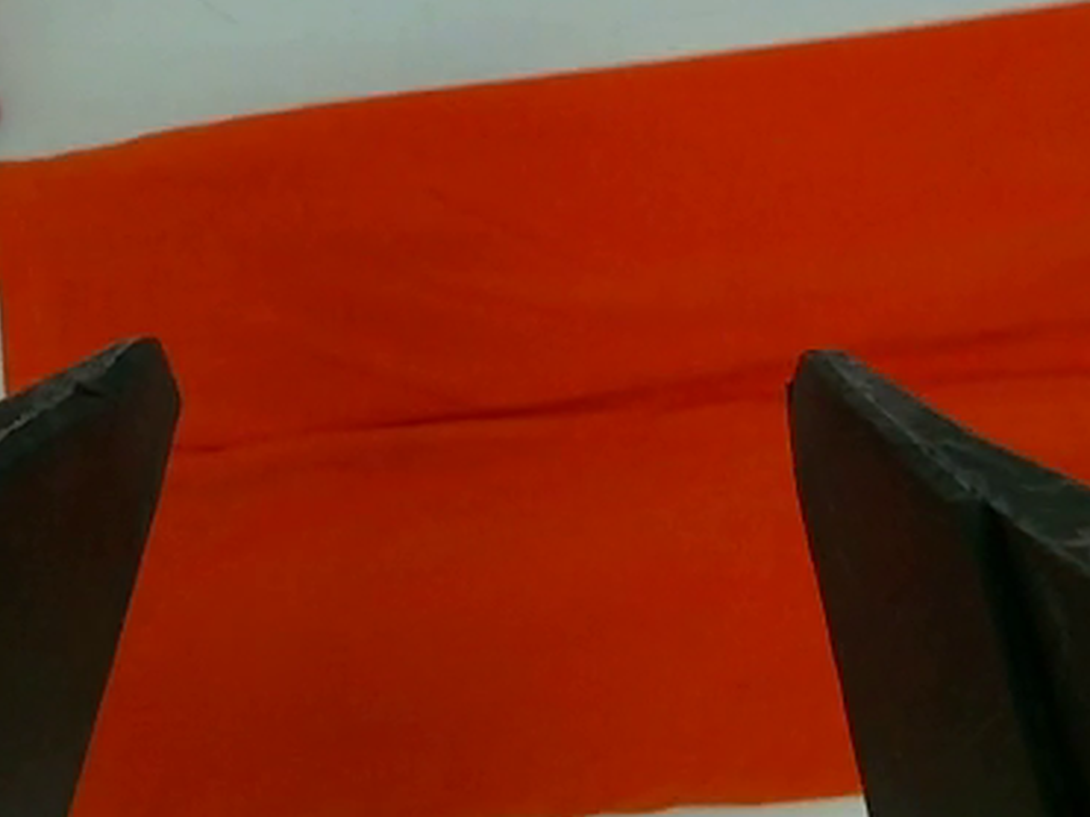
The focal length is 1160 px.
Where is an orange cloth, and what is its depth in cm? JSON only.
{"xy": [474, 562], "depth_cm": 32.5}
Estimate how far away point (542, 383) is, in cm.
33.2
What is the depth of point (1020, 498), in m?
0.093
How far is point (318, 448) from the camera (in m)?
0.335
